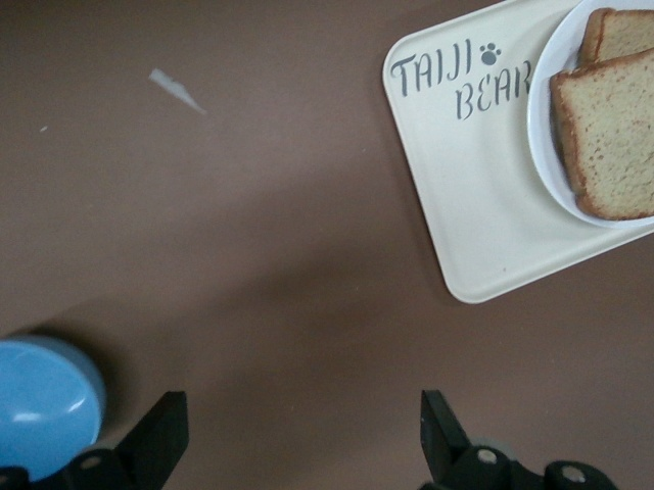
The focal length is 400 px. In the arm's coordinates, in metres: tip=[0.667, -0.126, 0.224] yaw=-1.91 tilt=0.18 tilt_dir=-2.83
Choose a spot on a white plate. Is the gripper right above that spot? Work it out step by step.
White plate: at (562, 48)
Where the gripper would land: (293, 261)
Offset right in the image ~ 0.251 m
Offset up in the image ~ 0.188 m
Image right, in the arm's axes = (cos(yaw), sin(yaw)) = (cos(-1.91), sin(-1.91)) = (-0.333, -0.943)
Image up, in the arm's axes = (-sin(yaw), cos(yaw)) = (0.943, -0.333)
Move = offset right * image right + offset up * image up = 0.251 * (-0.333, -0.943) + 0.188 * (0.943, -0.333) = (0.094, -0.299) m
New position = tip + move = (0.667, -0.126) + (0.094, -0.299) = (0.761, -0.425) m
Length of the move = sqrt(0.094**2 + (-0.299)**2) = 0.313 m
Lined up (within 0.02 m)? 0.313 >= 0.02, so no
